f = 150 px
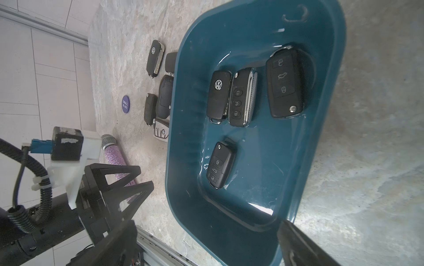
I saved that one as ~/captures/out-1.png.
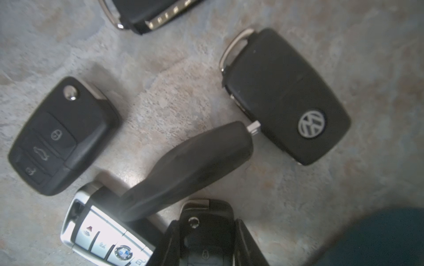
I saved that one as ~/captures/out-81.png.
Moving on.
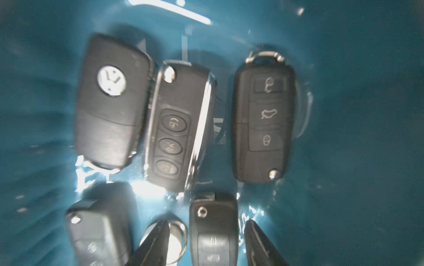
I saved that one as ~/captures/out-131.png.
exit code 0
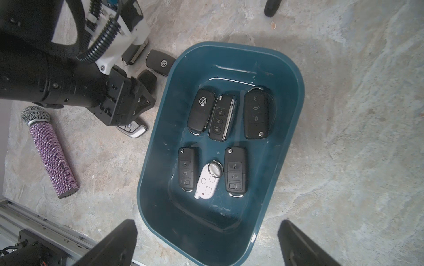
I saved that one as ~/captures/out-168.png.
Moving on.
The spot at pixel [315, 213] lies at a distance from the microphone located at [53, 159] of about 21.2 in.
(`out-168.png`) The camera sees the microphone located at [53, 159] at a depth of 14.0 in.
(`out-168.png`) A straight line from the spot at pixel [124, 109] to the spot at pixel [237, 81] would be 6.9 in long.
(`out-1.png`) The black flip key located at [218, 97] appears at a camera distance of 8.3 in.
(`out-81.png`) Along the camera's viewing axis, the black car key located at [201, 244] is 3.4 in out.
